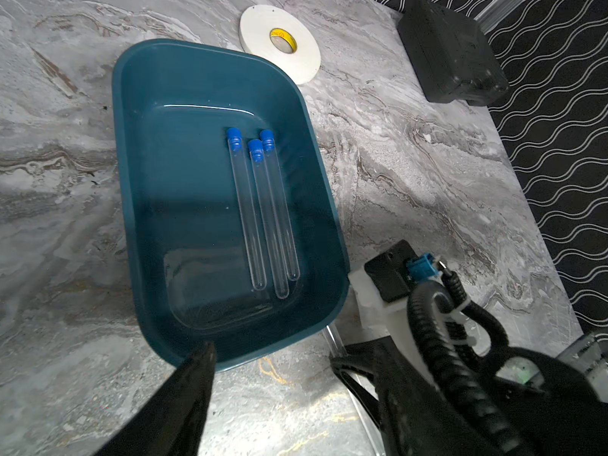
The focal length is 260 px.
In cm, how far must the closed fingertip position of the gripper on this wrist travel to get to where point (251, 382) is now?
16.0

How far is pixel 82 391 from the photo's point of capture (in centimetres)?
17.5

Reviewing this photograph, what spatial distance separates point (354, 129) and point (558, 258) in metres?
0.578

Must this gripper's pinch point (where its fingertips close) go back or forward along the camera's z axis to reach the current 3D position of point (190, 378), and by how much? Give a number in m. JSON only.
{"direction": "back", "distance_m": 0.017}

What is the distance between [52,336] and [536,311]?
67.5cm

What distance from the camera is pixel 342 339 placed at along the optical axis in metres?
0.282

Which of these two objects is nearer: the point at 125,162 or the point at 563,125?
the point at 125,162

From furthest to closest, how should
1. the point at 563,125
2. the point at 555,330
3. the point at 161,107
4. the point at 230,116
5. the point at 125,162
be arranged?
the point at 563,125 > the point at 555,330 > the point at 230,116 > the point at 161,107 > the point at 125,162

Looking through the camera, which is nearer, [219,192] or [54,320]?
[54,320]

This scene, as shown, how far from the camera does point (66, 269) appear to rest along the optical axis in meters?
0.187

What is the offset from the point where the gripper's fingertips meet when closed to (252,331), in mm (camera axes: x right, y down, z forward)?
(-43, 40, 133)

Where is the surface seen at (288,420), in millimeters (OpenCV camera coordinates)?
(-15, 161, 236)

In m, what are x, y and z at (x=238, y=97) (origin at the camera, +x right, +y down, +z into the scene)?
(-0.072, -0.133, 0.270)

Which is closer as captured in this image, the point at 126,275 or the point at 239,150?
the point at 126,275

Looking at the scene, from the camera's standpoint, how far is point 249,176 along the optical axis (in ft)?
0.901

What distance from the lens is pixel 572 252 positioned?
0.575 m

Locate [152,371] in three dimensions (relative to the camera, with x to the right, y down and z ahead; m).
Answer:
(-0.116, 0.102, 0.196)

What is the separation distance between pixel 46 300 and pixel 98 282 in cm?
3.1

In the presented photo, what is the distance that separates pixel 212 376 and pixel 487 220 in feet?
1.809

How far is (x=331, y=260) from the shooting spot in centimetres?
24.5

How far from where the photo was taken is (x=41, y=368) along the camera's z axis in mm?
169

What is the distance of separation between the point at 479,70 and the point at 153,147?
2.018 feet

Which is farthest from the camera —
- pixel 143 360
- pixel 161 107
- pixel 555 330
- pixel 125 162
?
pixel 555 330

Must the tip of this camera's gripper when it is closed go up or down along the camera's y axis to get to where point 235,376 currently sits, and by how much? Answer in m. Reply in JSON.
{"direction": "down", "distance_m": 0.073}

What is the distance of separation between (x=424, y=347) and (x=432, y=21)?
23.51 inches

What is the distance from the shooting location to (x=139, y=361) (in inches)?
7.64

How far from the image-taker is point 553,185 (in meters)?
0.591
